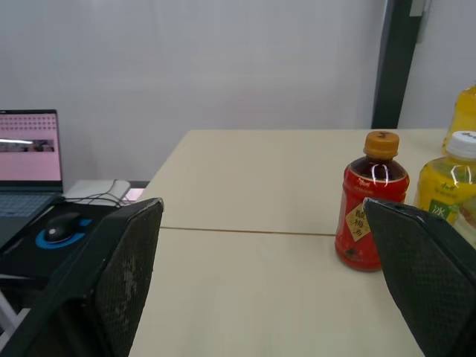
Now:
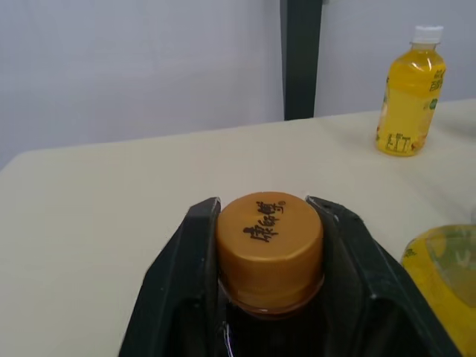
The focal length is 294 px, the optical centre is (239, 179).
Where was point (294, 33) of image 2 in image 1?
[389, 62]
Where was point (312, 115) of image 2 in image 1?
[395, 127]
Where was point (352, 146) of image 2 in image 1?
[423, 148]
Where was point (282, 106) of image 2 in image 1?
[371, 117]
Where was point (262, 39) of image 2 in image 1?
[362, 64]
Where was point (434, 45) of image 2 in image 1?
out of view
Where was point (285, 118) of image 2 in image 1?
[372, 127]
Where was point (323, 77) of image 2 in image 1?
[409, 97]
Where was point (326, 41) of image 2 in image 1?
[416, 69]
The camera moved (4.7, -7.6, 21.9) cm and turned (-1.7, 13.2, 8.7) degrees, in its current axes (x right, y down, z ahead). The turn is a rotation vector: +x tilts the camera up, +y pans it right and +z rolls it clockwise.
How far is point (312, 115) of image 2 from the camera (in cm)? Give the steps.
Match in image 1: (395, 127)
Lens distortion: small
Corrected for the turn = (395, 127) rotated by (1.7, -13.2, -8.7) degrees = (308, 106)
Disparity in y = 106 - 115 = -9 px, too small to triangulate
Estimated depth: about 67.1 cm
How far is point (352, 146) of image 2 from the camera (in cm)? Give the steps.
Match in image 1: (423, 148)
Lens distortion: small
Corrected for the turn = (423, 148) rotated by (1.7, -13.2, -8.7) degrees = (334, 123)
Disparity in y = 123 - 146 = -23 px
Pixels from centre = 123 - 179 = -56 px
Depth = (focal length * move down - pixels from centre * move ahead) / disparity = (294 * (-7.6) - (-56) * 21.9) / (-23) = (-2234.4 - (-1226.4)) / (-23) = -1008 / (-23) = 43.8 cm
